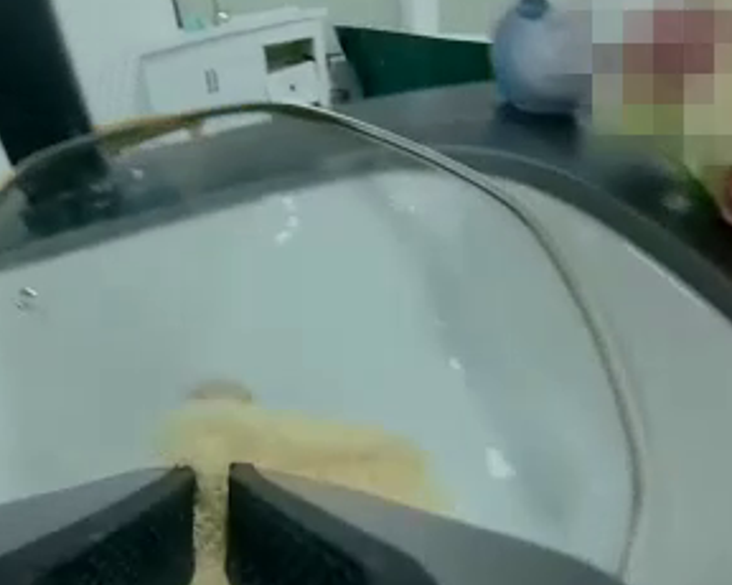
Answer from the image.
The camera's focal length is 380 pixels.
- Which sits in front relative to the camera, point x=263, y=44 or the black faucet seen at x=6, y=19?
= black faucet seen at x=6, y=19
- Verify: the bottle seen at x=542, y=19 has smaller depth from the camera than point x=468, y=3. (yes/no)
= yes
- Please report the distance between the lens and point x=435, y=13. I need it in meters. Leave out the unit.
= 2.43
